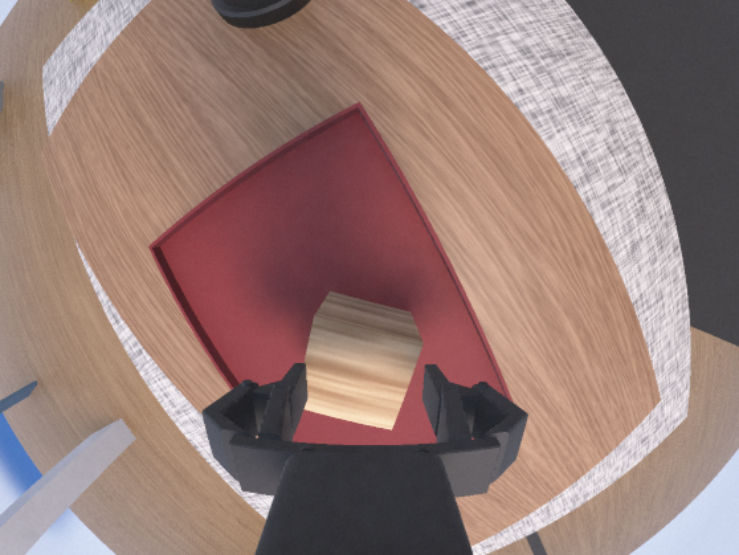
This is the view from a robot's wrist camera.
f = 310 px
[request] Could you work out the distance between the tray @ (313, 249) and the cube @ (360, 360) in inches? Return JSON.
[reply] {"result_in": 3.3}
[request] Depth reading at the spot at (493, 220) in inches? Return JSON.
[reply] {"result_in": 7.9}
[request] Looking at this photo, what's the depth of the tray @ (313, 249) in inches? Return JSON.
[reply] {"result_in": 8.0}
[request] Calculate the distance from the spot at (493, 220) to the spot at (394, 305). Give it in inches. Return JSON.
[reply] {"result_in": 3.6}
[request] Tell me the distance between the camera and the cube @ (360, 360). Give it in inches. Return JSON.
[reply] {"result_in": 6.1}
